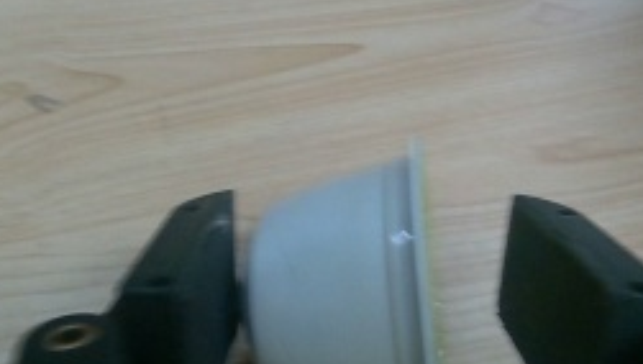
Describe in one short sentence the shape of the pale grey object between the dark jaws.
It is a tapered cup shape with a flat, flared rim at its wider end.
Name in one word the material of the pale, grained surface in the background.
Wood
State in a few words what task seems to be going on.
Grasping a coffee capsule
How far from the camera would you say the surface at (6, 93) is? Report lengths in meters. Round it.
0.16 metres
